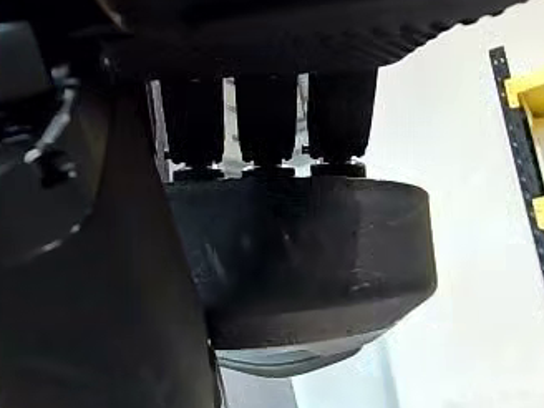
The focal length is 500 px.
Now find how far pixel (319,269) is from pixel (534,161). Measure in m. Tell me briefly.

The estimated distance from pixel (319,269) to pixel (534,161) is 1.416 m.

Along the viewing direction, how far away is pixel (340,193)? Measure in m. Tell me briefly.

The camera sees pixel (340,193) at a depth of 0.102 m.

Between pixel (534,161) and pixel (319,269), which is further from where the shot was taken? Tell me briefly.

Comparing how far pixel (319,269) and pixel (534,161) are from the camera, the farther is pixel (534,161).

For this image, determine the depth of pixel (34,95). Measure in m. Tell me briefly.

Seen from the camera, pixel (34,95) lies at a depth of 0.060 m.

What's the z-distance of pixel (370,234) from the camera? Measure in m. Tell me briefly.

Pixel (370,234) sits 0.104 m from the camera.

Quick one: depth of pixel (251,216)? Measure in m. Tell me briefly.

Measured from the camera, pixel (251,216) is 0.097 m away.

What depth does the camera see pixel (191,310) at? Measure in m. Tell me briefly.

Pixel (191,310) lies at roughly 0.085 m from the camera.

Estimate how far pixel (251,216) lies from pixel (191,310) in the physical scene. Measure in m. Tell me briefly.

The segment joining pixel (191,310) and pixel (251,216) has a length of 0.022 m.

